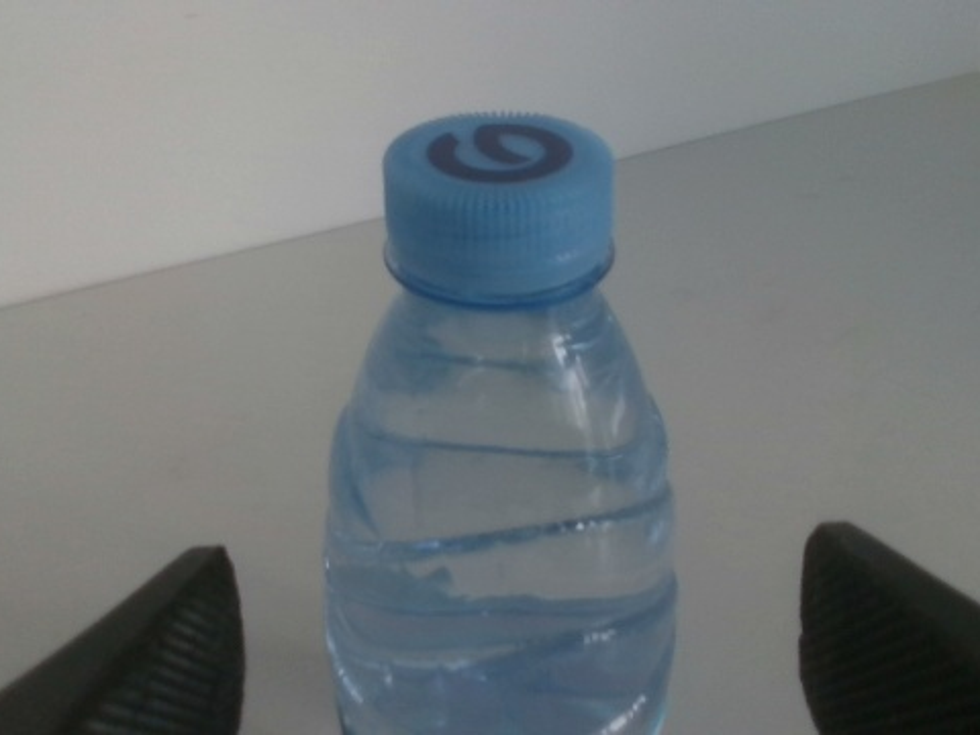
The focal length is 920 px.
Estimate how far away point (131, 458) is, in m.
0.34
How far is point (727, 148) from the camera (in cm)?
58.5
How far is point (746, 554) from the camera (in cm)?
29.6
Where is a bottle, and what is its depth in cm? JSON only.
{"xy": [501, 578], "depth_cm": 28.8}
